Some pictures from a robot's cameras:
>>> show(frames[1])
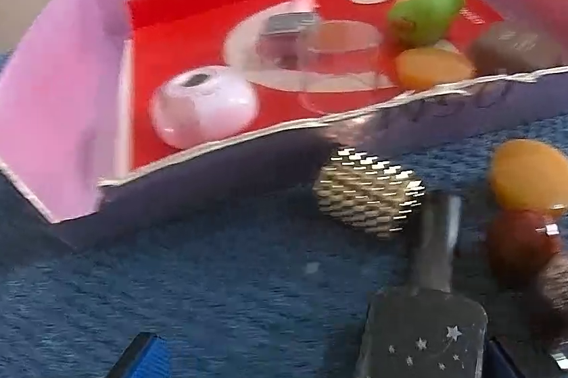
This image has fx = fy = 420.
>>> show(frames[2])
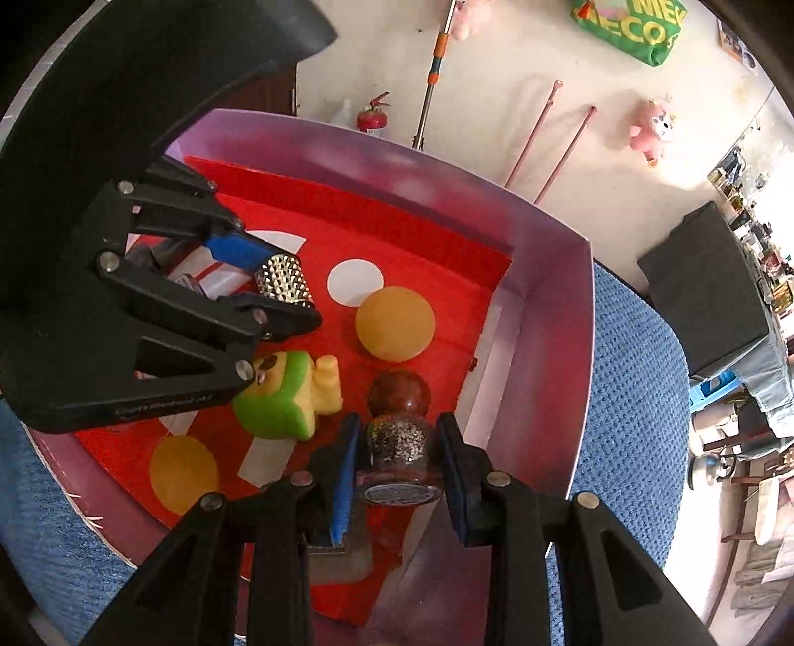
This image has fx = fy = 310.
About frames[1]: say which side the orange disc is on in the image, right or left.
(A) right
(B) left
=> A
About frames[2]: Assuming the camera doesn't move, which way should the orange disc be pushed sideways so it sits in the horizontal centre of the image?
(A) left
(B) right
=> B
